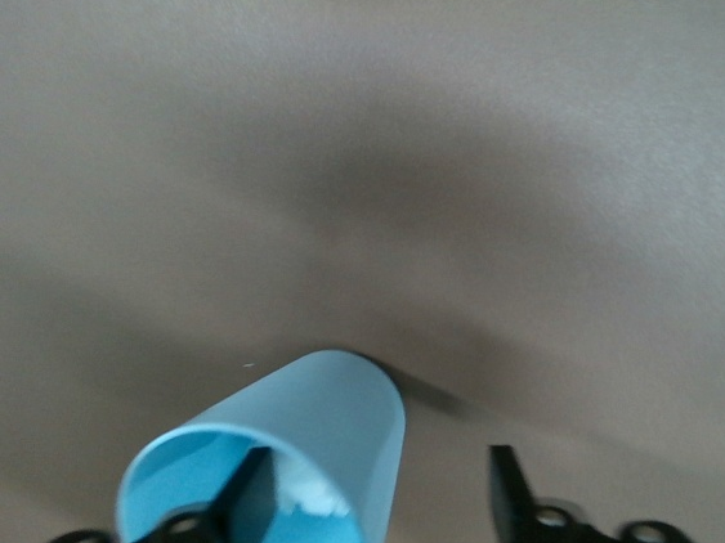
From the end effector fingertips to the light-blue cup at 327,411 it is 0.029 metres.
